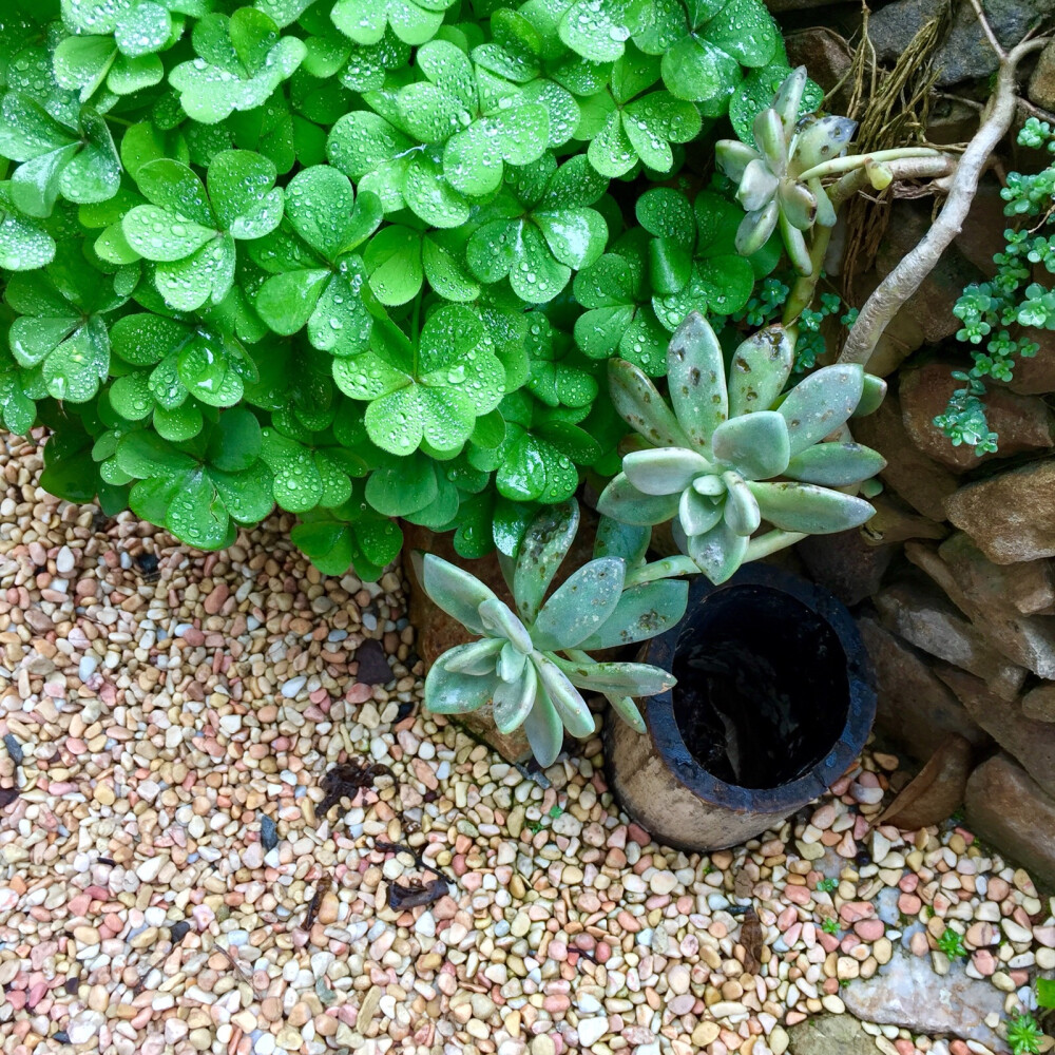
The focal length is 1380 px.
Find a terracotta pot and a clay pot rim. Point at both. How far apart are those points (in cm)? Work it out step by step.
Terracotta pot: at (745, 712), depth ≈ 72.4 cm
Clay pot rim: at (837, 750), depth ≈ 62.6 cm
Offset across the image ≈ 2.6 cm
Depth offset = 72.4 - 62.6 = 9.8 cm
Distance = √(offset across the image² + depth offset²) = √(2.6² + 9.8²) = 10.1 cm
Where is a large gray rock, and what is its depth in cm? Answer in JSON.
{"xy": [925, 1000], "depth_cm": 66.9}
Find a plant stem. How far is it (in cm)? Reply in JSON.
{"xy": [946, 218], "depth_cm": 52.4}
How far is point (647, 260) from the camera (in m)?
0.572
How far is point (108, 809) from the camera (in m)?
0.697
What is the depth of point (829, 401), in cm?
52.1
